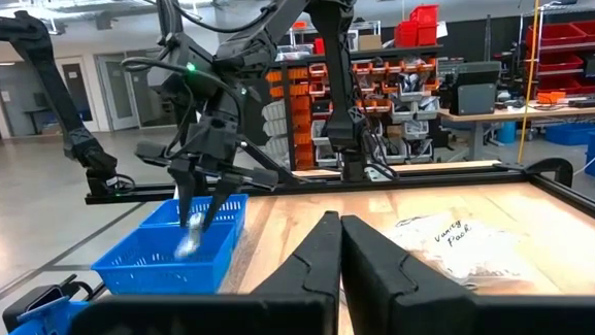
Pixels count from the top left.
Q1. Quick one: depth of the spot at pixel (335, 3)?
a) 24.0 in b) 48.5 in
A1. a) 24.0 in

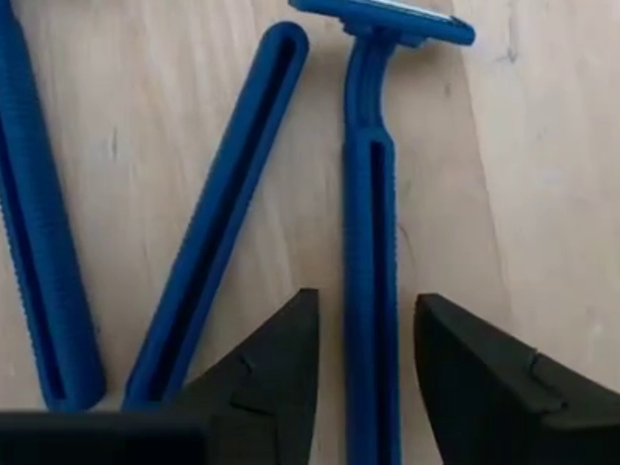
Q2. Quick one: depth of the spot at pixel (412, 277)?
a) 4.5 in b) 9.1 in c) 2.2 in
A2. a) 4.5 in

